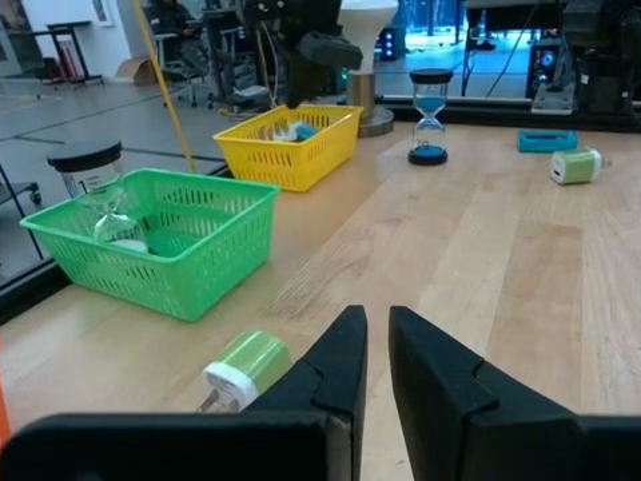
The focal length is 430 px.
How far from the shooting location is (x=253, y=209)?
293 millimetres

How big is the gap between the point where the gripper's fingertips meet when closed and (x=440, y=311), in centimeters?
17.0

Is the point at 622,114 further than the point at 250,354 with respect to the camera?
Yes

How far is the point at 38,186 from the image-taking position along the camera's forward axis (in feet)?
9.244

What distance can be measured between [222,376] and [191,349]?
0.234 ft

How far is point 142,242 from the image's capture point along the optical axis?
0.336 meters

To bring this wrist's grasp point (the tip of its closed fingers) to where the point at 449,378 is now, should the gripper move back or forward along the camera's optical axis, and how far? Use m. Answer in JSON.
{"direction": "back", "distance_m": 0.042}

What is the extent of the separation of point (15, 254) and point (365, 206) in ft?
7.492

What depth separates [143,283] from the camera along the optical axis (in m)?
0.275

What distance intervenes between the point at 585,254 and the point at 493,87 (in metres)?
0.819

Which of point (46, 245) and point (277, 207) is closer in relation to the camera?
point (46, 245)

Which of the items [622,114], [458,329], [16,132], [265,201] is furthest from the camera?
[16,132]

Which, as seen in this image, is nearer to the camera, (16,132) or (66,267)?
(66,267)

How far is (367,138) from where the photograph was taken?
59.3cm

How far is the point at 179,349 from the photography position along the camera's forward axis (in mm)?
258

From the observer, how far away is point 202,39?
12.973 feet

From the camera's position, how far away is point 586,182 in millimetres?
408

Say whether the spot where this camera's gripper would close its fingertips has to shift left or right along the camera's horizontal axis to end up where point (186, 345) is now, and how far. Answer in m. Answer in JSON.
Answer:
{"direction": "left", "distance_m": 0.094}

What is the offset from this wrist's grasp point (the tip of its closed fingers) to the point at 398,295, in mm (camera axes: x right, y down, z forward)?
(38, 16, 175)

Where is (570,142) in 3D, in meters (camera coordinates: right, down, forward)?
(0.283, -0.111, 0.477)

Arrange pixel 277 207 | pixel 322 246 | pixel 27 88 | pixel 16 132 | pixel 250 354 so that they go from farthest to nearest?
pixel 27 88 → pixel 16 132 → pixel 277 207 → pixel 322 246 → pixel 250 354

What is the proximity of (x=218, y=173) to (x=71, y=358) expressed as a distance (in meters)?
0.259

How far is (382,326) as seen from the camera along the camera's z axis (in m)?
0.259

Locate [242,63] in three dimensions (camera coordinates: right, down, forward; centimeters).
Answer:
(-74.7, -169.5, 417.8)

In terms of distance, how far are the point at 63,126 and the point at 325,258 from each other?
14.921ft

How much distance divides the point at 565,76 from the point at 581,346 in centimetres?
57.8

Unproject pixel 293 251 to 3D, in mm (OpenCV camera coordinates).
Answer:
(-22, 9, 347)
